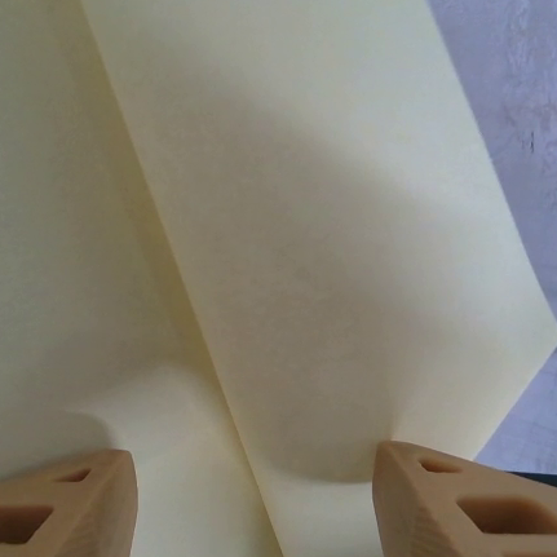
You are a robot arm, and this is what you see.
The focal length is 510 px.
Operator: How far left or right of the fingertips is the sheet seen at (328, 299)? I need it in mm.
Robot: 18 to the right
Operator: How far past the fingertips, in the pointing direction, is the sheet seen at (328, 299)? I need it in mm.
Robot: 32
